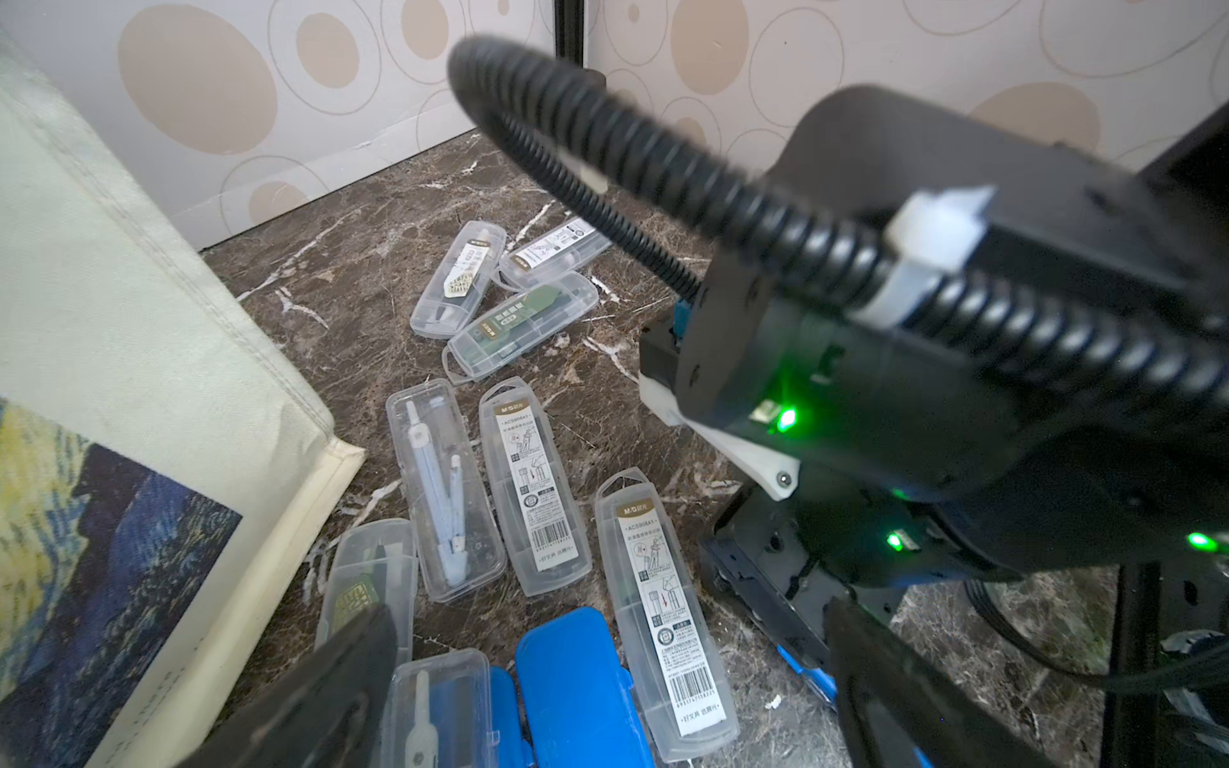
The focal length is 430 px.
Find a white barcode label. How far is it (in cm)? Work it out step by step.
Position in the image: (552, 542)
Edge pixels: (512, 403), (558, 564)
Apparent size = sqrt((558 - 512)^2 + (564 - 403)^2) = 167 px
Real size ≈ 10.5 cm
Distance = focal length * real size / apparent size = 430 * 10.5 / 167 = 27.0 cm
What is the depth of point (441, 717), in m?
0.194
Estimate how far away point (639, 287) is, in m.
0.399
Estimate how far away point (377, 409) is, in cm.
31.2
